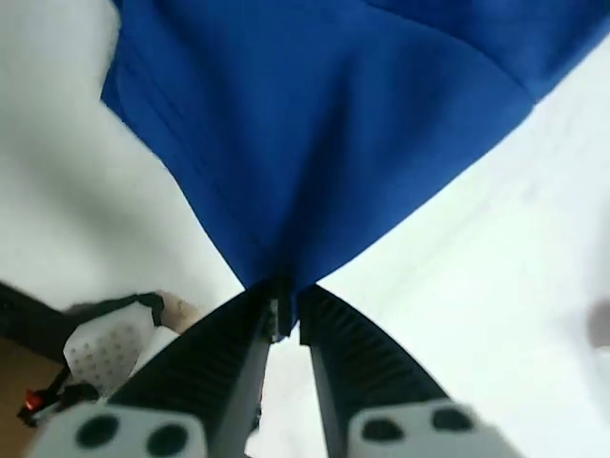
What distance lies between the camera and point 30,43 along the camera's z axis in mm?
176

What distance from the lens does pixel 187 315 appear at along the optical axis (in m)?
0.246

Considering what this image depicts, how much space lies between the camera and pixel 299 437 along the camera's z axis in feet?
0.952

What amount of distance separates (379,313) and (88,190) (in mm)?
159

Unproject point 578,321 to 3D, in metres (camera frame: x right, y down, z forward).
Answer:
(0.133, 0.046, 0.216)

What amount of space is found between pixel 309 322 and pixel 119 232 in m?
0.141

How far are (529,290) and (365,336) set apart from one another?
0.456ft

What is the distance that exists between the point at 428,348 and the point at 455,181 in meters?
0.100

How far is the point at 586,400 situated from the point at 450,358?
83 mm

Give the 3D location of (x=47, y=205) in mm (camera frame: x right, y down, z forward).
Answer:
(-133, -12, 216)

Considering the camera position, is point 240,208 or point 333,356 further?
point 240,208

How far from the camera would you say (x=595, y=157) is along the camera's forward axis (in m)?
0.174

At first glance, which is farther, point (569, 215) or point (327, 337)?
point (569, 215)

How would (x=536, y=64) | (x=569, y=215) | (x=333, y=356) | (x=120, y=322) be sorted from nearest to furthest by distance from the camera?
(x=333, y=356), (x=536, y=64), (x=569, y=215), (x=120, y=322)

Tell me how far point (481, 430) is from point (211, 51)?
5.94 inches

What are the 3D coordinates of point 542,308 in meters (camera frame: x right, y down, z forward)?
(0.114, 0.039, 0.215)

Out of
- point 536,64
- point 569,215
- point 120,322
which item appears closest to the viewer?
point 536,64

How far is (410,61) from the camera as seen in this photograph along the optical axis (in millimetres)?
158

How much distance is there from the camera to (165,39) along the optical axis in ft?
0.539

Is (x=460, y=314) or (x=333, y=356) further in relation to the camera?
(x=460, y=314)

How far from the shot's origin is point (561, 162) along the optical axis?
0.177 m

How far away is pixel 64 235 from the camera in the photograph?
0.735 ft

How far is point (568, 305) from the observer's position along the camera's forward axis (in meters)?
0.212
